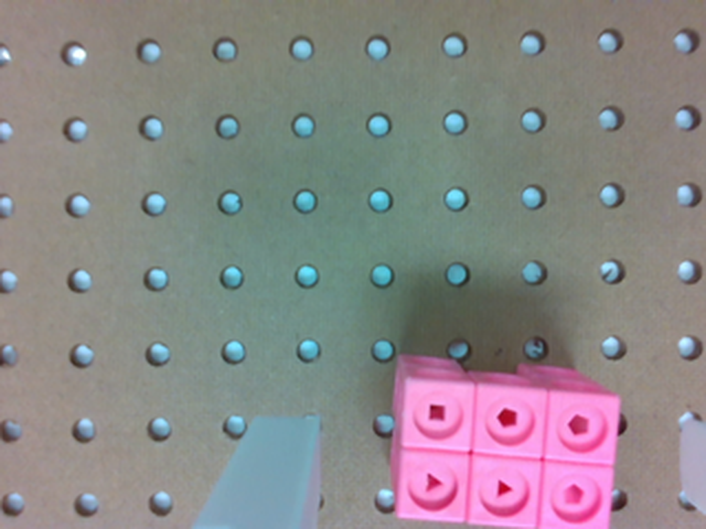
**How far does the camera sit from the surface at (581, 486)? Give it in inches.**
7.4 in from the camera.

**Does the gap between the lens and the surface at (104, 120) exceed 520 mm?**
No.

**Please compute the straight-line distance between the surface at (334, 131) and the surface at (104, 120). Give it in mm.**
approx 76 mm

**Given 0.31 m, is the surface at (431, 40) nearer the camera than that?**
Yes.

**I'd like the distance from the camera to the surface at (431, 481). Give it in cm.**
It's 18.9 cm away.

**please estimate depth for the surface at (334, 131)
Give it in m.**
Estimated at 0.224 m.

